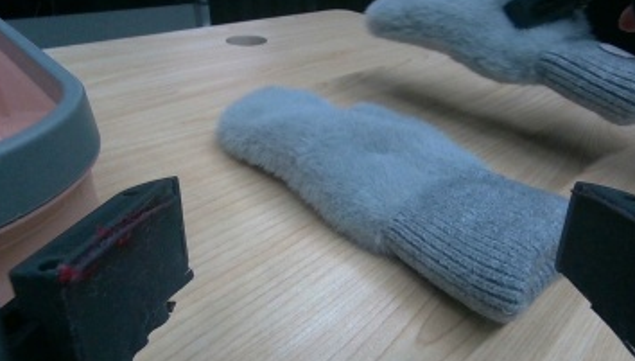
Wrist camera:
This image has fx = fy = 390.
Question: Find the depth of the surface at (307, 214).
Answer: 20.8cm

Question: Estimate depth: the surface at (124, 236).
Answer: 6.8cm

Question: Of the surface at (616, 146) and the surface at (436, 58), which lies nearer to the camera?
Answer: the surface at (616, 146)

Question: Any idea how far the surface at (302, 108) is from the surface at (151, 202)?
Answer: 17.6cm

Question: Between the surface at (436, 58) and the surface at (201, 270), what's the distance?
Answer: 38.8cm

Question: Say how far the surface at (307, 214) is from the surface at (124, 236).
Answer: 14.3cm

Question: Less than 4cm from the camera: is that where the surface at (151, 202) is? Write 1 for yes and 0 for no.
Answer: 0

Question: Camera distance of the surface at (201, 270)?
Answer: 17.4cm

